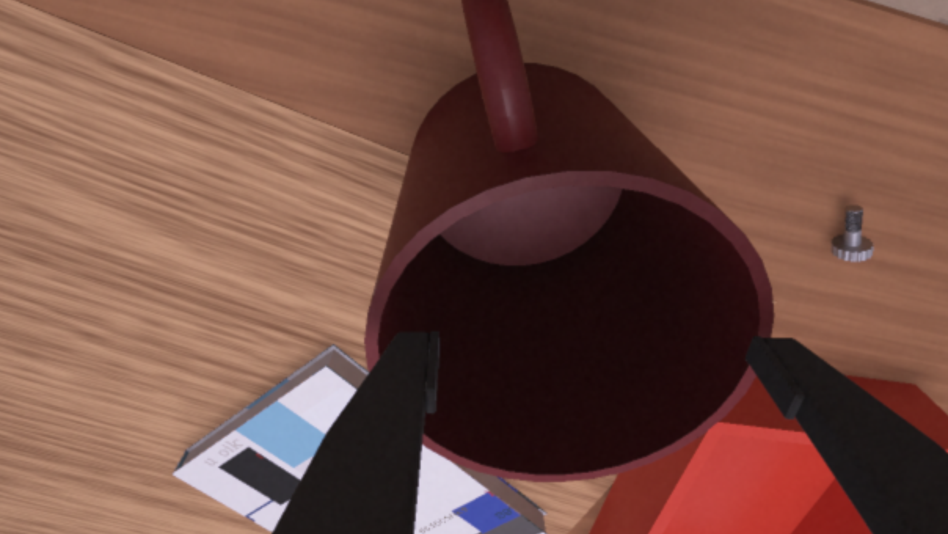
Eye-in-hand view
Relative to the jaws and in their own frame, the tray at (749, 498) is 0.15 m right, 0.22 m down and 0.10 m forward.
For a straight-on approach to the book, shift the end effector 0.12 m left and 0.15 m down.
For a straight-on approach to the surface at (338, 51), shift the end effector 0.08 m left and 0.04 m up.
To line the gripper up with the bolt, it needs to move 0.14 m right.
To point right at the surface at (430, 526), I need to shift 0.05 m left and 0.23 m down.
